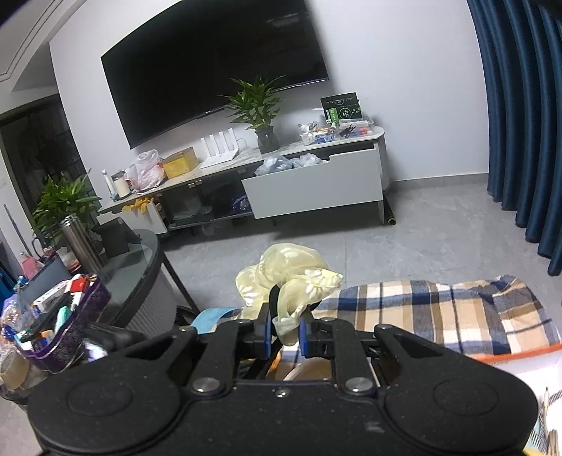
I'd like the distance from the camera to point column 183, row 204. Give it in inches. around 56.7 in
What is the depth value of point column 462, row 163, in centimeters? around 126.3 cm
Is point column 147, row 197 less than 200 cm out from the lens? yes
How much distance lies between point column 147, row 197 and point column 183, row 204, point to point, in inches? around 9.2 in
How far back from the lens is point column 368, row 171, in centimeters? around 99.8 cm
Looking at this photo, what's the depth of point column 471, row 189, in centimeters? around 126.6 cm
